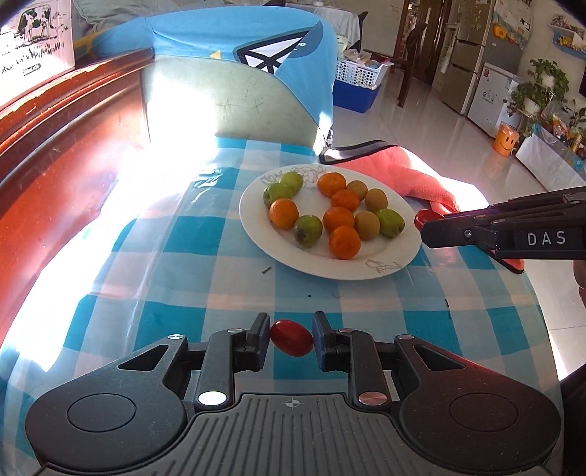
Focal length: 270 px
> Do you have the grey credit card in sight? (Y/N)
N
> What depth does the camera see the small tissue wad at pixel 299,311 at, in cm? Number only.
Small tissue wad not found
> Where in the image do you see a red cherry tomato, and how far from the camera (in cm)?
292,337, 13.0 centimeters
